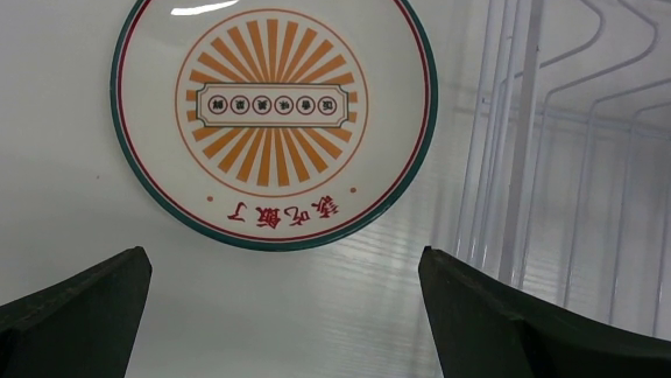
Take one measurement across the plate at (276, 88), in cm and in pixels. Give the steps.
Physical size: about 19.9 cm
Opposite edges: (111, 91), (436, 91)
Size in pixels = 436 - 111 = 325 px
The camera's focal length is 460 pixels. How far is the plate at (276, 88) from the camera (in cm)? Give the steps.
Depth = focal length * physical size / size in pixels = 460 * 19.9 / 325 = 28.2 cm
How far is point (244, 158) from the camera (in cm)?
28.8
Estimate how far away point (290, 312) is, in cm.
28.7
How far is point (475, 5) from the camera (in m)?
0.315
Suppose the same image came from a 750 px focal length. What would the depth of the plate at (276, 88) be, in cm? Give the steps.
Depth = focal length * physical size / size in pixels = 750 * 19.9 / 325 = 45.9 cm
